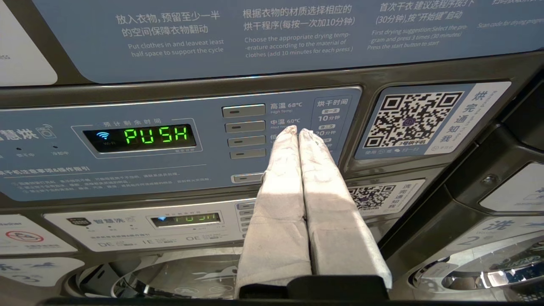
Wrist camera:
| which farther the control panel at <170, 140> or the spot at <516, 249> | The spot at <516, 249> |
